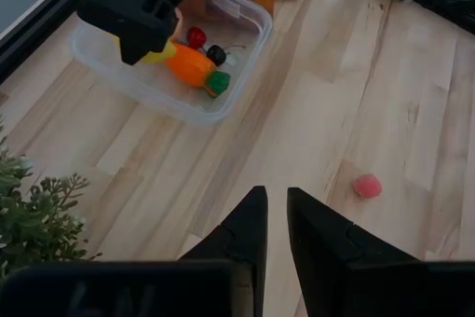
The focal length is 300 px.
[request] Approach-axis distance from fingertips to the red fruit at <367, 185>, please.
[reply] Roughly 24 centimetres.
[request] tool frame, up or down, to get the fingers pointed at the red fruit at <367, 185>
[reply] Down.
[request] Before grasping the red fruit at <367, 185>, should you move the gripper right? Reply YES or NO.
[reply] YES.
